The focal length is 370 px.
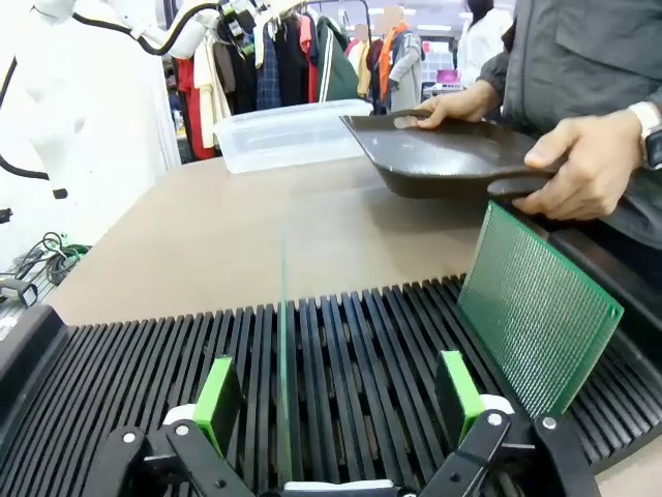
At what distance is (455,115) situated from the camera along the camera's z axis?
2.019ft

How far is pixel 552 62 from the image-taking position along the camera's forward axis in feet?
1.341

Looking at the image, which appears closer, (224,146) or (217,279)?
(217,279)

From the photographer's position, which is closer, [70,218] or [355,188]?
[355,188]

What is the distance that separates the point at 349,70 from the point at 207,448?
191.2 cm

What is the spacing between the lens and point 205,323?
25.7 centimetres

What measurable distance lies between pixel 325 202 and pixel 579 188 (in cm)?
34.2

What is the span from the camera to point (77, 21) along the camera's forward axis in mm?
690

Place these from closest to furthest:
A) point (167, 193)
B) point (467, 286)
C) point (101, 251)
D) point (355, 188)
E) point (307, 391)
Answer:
point (307, 391)
point (467, 286)
point (101, 251)
point (355, 188)
point (167, 193)

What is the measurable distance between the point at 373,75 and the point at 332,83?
5.993 ft

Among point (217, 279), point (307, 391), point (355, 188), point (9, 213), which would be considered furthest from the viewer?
point (9, 213)

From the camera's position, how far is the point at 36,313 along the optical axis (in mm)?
238

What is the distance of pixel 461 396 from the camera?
0.388 feet

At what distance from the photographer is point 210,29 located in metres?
0.785

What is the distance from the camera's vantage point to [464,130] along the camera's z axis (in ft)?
1.986

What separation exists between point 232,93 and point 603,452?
79.73 inches

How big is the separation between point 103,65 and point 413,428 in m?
2.057

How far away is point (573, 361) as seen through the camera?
0.136 metres

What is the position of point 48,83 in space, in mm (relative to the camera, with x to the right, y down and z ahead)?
(-658, -402, 616)

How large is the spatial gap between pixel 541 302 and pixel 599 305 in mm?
40

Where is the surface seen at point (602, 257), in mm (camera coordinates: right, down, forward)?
(207, 0, 232)

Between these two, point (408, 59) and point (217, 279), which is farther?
point (408, 59)

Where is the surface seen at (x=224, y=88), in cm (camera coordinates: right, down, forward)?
(-55.3, -87.1, 174.7)
